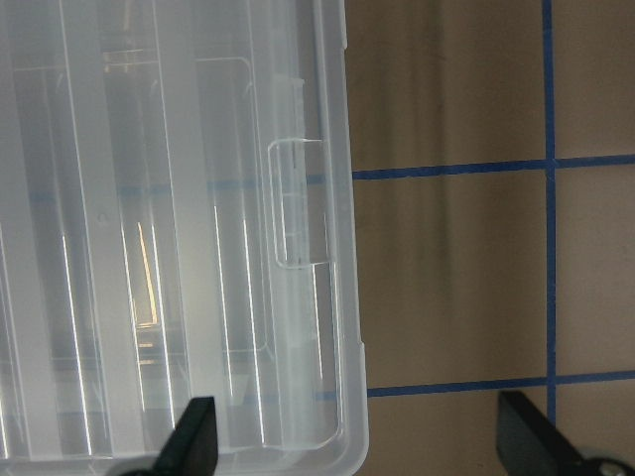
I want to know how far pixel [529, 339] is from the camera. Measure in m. Around 0.509 m
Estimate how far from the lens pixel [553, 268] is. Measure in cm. Around 50.1 cm
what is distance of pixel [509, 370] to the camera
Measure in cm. Around 51.2 cm
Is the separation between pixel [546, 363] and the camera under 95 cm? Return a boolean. True
